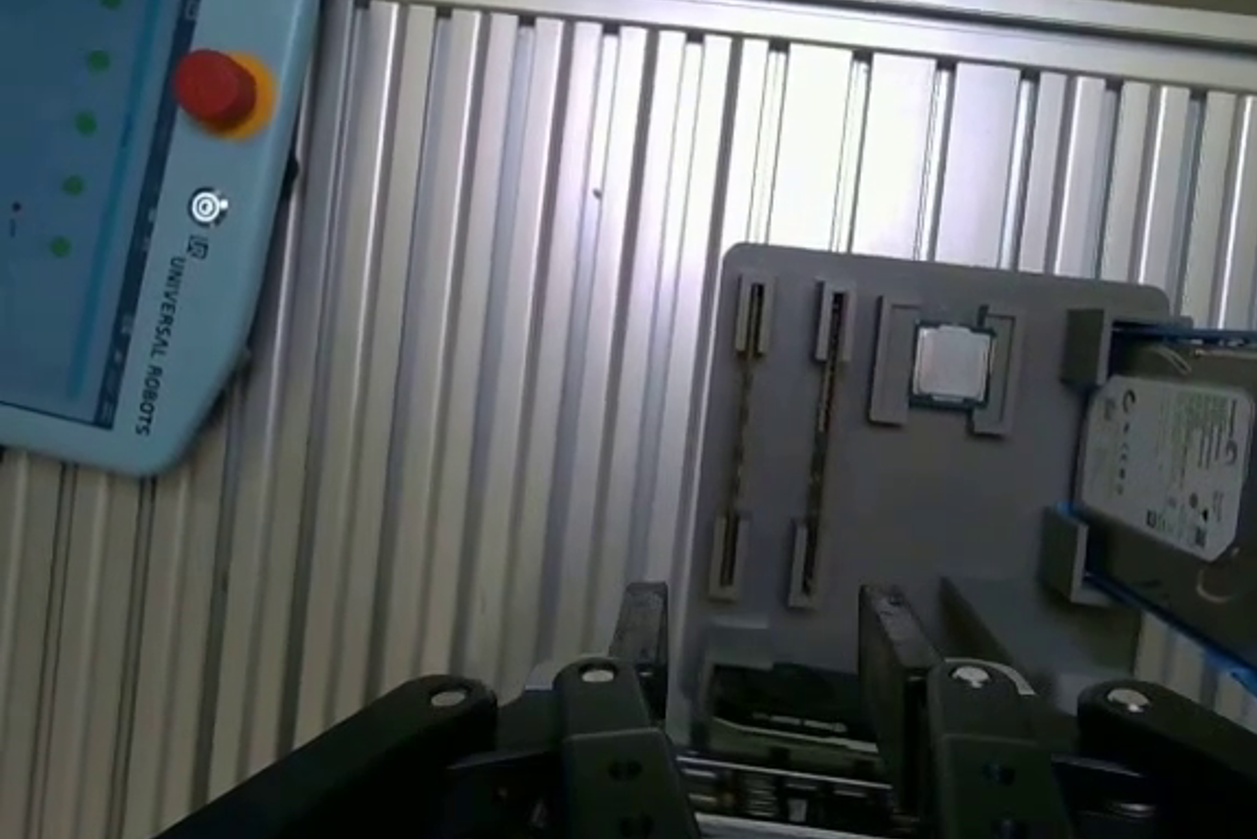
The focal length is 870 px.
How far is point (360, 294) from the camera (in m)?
0.409
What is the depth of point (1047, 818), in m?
0.077
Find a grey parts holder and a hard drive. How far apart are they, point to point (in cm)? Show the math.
Grey parts holder: at (892, 412), depth ≈ 39.0 cm
Hard drive: at (1229, 529), depth ≈ 28.2 cm
Gap in the image plane ≈ 9.3 cm
Depth gap = 39.0 - 28.2 = 10.8 cm
Total distance = √(gap in the image plane² + depth gap²) = √(9.3² + 10.8²) = 14.3 cm
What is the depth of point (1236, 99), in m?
0.402
